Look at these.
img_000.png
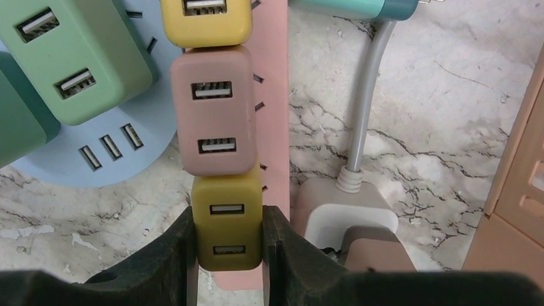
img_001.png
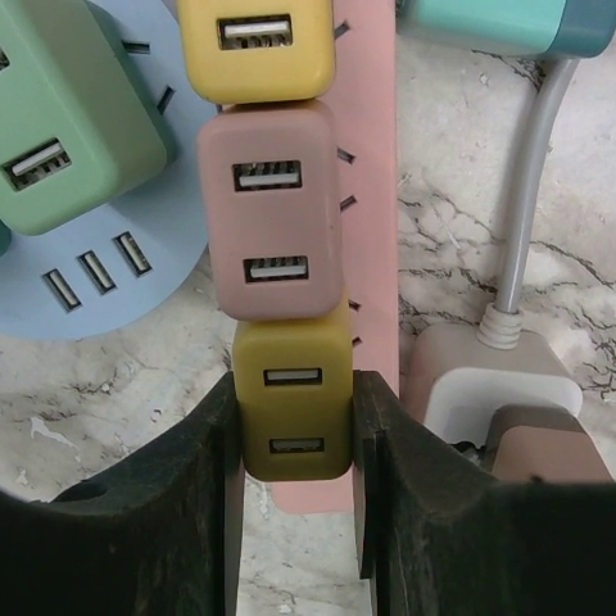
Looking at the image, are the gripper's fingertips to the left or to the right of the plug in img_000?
Right.

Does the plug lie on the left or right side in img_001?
Left.

